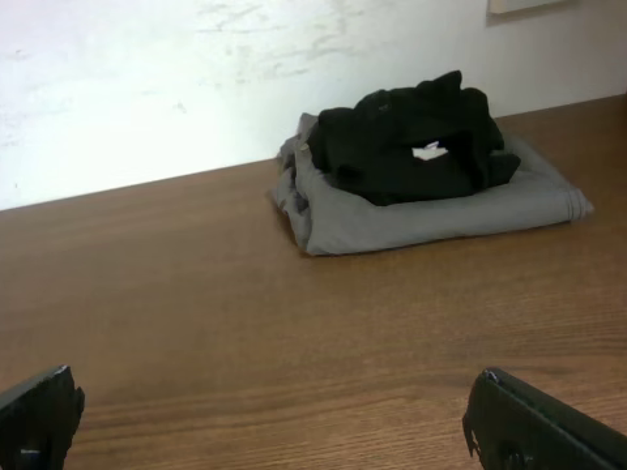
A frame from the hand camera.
Operator: Which one is closer to the lens, the surface at 461,54 or the surface at 158,229, in this image?
Robot: the surface at 158,229
Operator: From the camera, how far is the surface at 246,409?
Robot: 28.0cm
Operator: Give the depth of the surface at 457,37 relative to the camera.
Robot: 56.6cm
Operator: Which is more close to camera, the surface at 291,187 or the surface at 163,174?
Robot: the surface at 291,187
Operator: what is distance of the surface at 122,128 to the camera
Robot: 55.5cm
